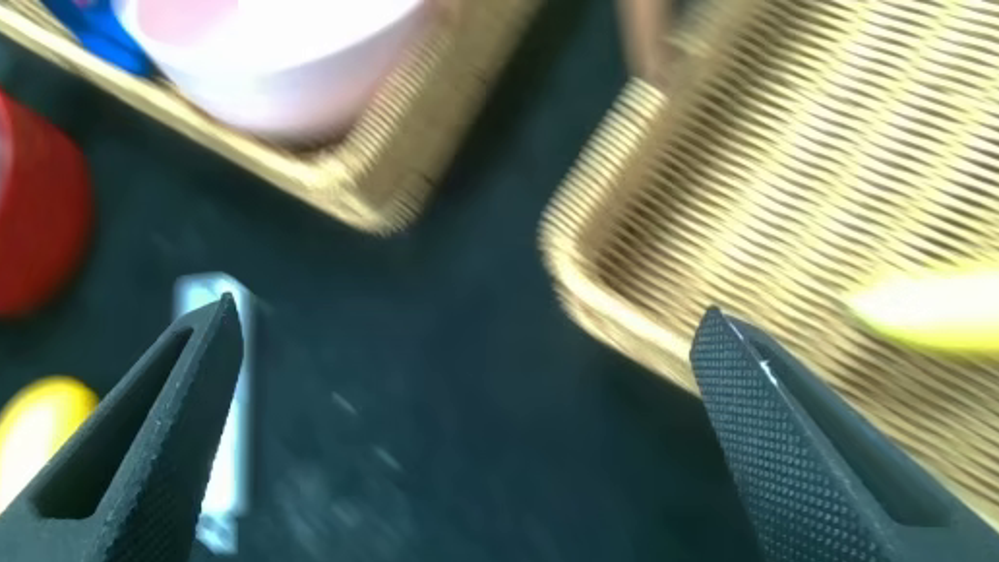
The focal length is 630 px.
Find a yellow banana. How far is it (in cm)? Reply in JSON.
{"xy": [957, 320], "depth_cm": 22.0}
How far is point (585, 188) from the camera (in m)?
0.246
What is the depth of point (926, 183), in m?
0.266
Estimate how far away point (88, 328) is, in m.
0.392
